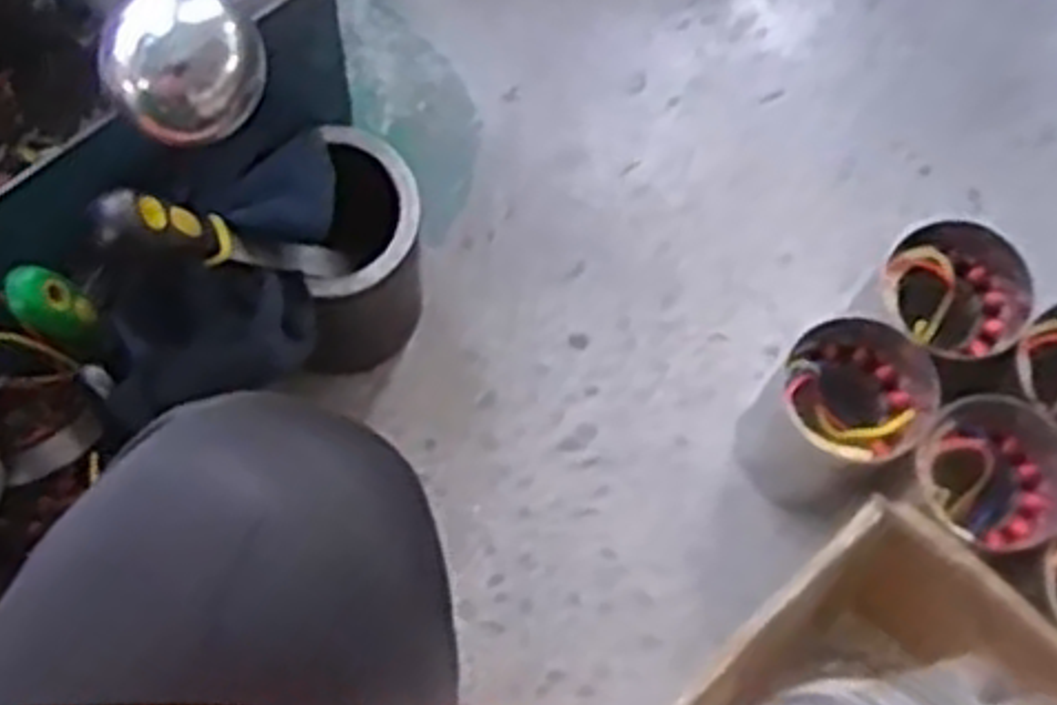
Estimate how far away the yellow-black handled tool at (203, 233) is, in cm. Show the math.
Opposite edges: (91, 216), (347, 261)
Actual size across the view ≈ 14.3 cm
Apparent size = √((347 − 91)² + (261 − 216)²) = 260 px
Focal length ≈ 1310 px
Depth = focal length × actual size / apparent size = 1310 × 14.3 / 260 = 72.0 cm
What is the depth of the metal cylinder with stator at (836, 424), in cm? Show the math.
Opposite edges: (895, 327), (768, 502)
Actual size across the view ≈ 14.2 cm
Apparent size = √((895 − 768)² + (502 − 327)²) = 216 px
Depth = focal length × actual size / apparent size = 1310 × 14.2 / 216 = 86.1 cm
